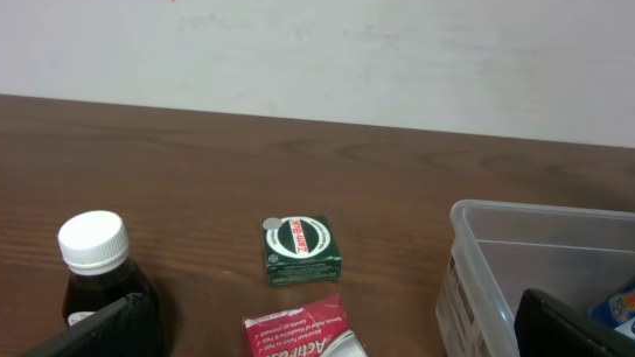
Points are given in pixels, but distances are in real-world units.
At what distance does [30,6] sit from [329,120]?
45.2 cm

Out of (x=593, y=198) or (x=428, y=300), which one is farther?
(x=593, y=198)

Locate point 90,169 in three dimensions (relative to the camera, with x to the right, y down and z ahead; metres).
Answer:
(-0.265, -0.010, 0.448)

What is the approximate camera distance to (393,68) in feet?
1.866

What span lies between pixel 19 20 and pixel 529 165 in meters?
0.764

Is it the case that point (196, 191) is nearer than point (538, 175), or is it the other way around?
point (196, 191)

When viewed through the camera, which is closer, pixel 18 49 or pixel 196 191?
pixel 196 191

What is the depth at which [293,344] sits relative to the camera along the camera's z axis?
23.5cm

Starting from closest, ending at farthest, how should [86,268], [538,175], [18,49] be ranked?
[86,268] → [538,175] → [18,49]

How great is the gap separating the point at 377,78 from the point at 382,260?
321 millimetres

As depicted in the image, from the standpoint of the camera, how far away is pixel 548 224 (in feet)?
0.907

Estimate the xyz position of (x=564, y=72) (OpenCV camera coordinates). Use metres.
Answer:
(0.380, -0.162, 0.567)

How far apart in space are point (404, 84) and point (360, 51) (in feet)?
0.283

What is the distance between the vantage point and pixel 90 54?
56.6 cm

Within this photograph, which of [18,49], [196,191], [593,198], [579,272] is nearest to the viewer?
[579,272]

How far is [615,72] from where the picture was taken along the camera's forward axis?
0.566 metres

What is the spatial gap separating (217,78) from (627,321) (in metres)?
0.554

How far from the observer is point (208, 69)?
575mm

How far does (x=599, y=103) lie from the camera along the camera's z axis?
593 millimetres

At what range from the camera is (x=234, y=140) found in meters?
0.537

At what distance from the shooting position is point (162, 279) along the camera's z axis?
31.8 cm

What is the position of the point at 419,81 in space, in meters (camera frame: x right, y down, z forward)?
(0.158, -0.150, 0.579)

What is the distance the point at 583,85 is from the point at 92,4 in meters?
0.737
